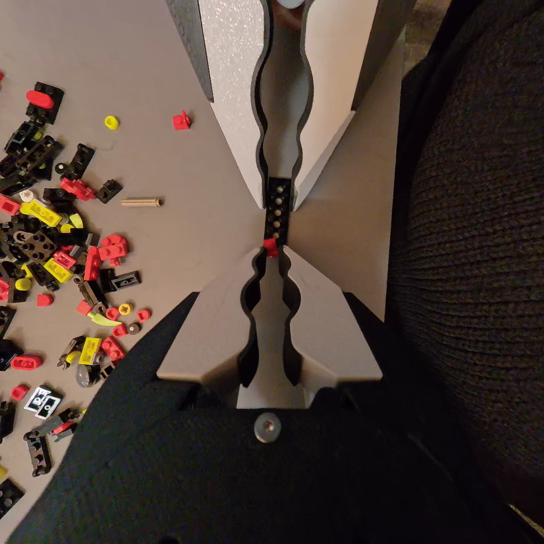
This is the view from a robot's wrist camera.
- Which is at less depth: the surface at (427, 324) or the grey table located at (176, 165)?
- the surface at (427, 324)
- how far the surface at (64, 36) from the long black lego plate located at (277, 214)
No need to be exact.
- 0.19m
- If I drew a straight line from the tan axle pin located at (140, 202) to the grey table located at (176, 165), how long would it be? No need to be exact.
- 0.04m
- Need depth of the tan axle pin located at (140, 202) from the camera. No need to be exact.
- 0.15m
